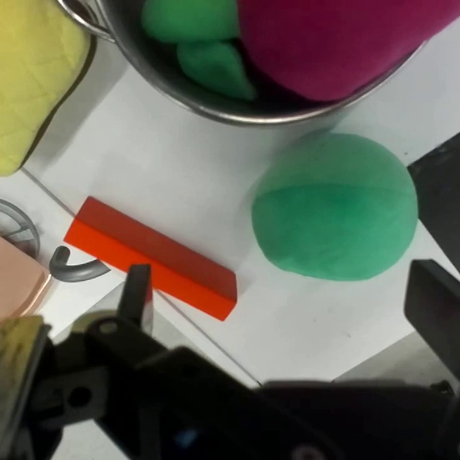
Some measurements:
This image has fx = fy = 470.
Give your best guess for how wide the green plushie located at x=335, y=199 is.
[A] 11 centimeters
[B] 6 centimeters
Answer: [B]
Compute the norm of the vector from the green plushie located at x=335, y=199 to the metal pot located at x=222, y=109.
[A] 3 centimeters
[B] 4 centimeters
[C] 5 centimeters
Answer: [C]
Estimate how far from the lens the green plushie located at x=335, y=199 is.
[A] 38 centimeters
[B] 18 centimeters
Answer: [B]
